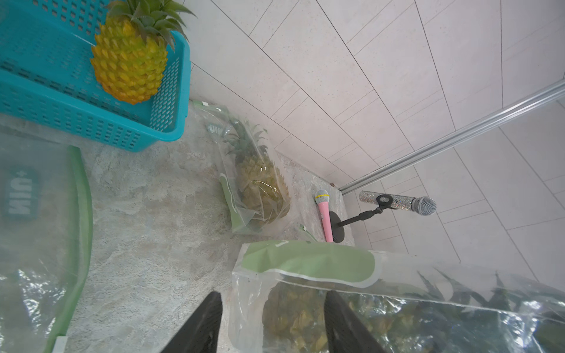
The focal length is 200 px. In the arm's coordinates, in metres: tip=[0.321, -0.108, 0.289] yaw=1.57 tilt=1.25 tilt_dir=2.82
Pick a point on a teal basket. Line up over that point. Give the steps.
Teal basket: at (51, 92)
Spot straight below the gripper: (131, 327)
Gap right in the image ≈ -0.169 m
Gap up in the image ≈ 0.183 m
Image right, in the arm's axes = (cos(yaw), sin(yaw)) = (cos(1.57), sin(1.57)) = (0.001, 1.000)
Image up, in the arm's axes = (-sin(yaw), cos(yaw)) = (-1.000, 0.001)
Move = gap right × image right + gap up × image up = -0.169 × (0.001, 1.000) + 0.183 × (-1.000, 0.001) = (-0.183, -0.169) m
Goal = tip + move = (0.321, -0.108) + (-0.183, -0.169) = (0.138, -0.277) m
Length of the move = √((-0.183)² + (-0.169)²) = 0.249 m
Lined up before the move (within 0.02 m)? 0.249 ≥ 0.02, so no
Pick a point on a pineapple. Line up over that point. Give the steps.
Pineapple: at (128, 61)
Spot straight below the gripper: (131, 327)
Gap right in the image ≈ -0.143 m
Gap up in the image ≈ 0.305 m
Image right, in the arm's axes = (cos(yaw), sin(yaw)) = (cos(1.57), sin(1.57)) = (0.001, 1.000)
Image up, in the arm's axes = (-sin(yaw), cos(yaw)) = (-1.000, 0.001)
Move = gap right × image right + gap up × image up = -0.143 × (0.001, 1.000) + 0.305 × (-1.000, 0.001) = (-0.305, -0.143) m
Goal = tip + move = (0.321, -0.108) + (-0.305, -0.143) = (0.016, -0.251) m
Length of the move = √((-0.305)² + (-0.143)²) = 0.337 m
Lined up before the move (within 0.02 m)? 0.337 ≥ 0.02, so no
